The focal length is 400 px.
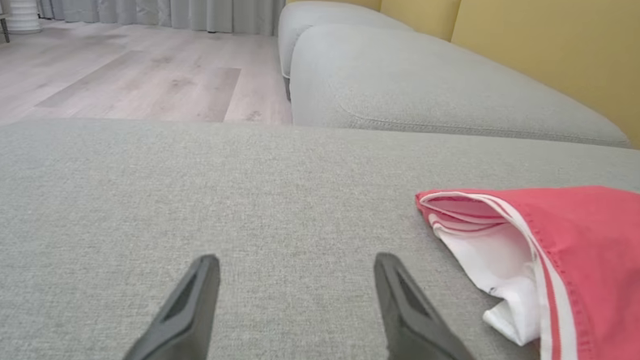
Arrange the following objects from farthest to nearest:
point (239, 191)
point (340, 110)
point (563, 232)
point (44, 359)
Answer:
point (340, 110) → point (239, 191) → point (563, 232) → point (44, 359)

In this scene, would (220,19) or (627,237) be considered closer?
(627,237)

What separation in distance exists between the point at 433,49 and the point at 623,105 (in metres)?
0.48

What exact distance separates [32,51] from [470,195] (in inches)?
109.47

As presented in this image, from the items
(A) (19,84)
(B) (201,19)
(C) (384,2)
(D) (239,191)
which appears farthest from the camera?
(B) (201,19)

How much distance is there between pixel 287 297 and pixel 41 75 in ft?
7.13

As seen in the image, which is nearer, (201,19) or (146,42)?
(146,42)

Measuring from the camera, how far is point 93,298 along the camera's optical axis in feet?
0.60

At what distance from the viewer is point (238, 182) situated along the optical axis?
0.30 meters

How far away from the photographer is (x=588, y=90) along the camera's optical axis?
0.92 metres

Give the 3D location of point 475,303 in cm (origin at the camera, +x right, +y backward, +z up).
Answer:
(8.3, -21.1, -6.7)

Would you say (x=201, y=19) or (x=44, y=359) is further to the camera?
(x=201, y=19)

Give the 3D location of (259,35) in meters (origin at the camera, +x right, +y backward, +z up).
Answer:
(-0.520, -3.527, 1.217)

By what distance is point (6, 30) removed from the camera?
2411 mm

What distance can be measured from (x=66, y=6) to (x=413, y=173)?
3.94m

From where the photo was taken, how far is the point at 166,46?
272.4 cm

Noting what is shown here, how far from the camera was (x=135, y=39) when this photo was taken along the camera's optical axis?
2868mm

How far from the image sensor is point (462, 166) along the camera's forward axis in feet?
1.21

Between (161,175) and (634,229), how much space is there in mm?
307

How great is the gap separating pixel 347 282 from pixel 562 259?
10.6 centimetres

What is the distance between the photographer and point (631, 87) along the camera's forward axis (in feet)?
2.66

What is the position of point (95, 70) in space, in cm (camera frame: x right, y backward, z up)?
(-113.8, -200.7, 55.6)

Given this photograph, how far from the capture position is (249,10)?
11.566ft
